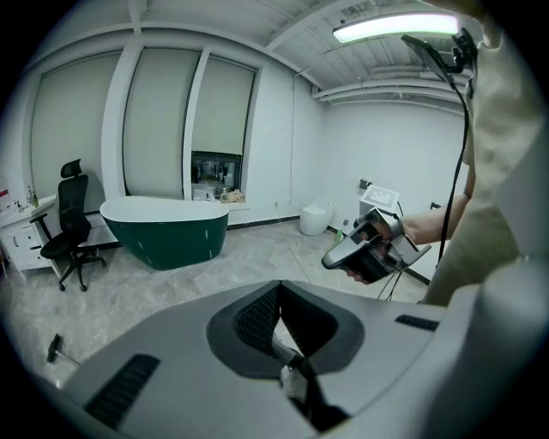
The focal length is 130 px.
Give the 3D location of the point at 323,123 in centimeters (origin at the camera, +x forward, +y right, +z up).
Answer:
(218.7, 93.9, 188.9)

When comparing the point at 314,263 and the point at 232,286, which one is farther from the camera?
the point at 314,263

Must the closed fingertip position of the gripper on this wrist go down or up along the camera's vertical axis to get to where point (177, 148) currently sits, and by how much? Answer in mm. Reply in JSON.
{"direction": "up", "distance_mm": 901}

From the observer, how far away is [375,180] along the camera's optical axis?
5.580 ft

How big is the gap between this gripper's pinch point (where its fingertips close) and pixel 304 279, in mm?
1303

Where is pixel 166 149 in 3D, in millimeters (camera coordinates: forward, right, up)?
(1179, -1318, 825)

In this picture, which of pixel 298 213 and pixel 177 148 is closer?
pixel 177 148

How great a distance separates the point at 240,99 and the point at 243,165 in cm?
97.3

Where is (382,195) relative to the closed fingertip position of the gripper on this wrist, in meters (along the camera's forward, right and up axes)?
(0.096, 0.191, 0.096)

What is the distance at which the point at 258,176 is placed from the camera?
190.8cm

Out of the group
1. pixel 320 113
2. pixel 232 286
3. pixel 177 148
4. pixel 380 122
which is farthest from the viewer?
pixel 320 113

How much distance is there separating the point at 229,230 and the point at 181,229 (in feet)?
3.335

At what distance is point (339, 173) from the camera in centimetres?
215.3

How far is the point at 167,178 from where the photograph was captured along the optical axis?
1317 mm

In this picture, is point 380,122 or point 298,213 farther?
point 298,213

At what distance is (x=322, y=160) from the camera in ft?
7.714

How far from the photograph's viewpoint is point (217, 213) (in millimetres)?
1458

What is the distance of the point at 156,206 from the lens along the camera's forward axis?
3.581 ft

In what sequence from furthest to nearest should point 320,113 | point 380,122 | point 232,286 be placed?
point 320,113, point 380,122, point 232,286

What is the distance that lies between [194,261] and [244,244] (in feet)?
2.138

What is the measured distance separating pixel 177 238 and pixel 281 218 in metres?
1.820

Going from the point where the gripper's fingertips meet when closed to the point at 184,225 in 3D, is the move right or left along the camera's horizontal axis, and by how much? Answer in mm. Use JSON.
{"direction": "left", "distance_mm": 754}

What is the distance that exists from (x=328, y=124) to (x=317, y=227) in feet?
6.589

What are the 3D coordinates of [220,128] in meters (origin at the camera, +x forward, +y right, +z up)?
(1.473, -0.766, 1.219)

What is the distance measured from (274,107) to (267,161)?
84.4 cm

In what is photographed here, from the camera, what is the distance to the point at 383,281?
125.2 cm

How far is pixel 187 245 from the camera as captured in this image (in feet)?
3.365
